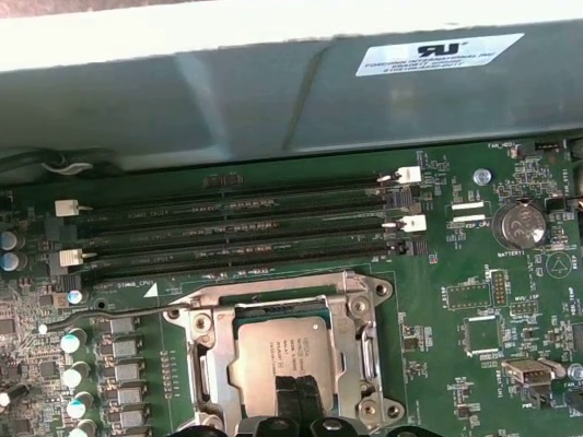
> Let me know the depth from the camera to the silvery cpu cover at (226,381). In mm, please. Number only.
183
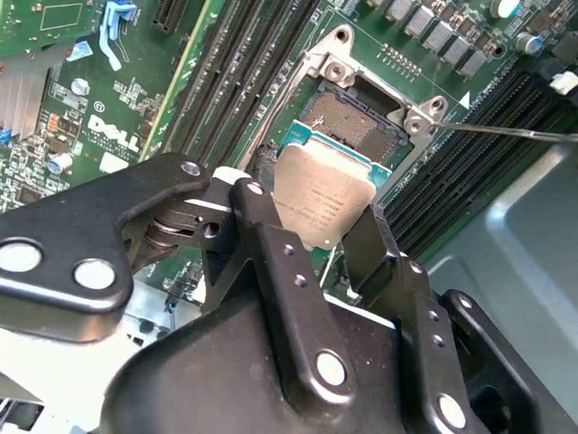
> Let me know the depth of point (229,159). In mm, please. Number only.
184
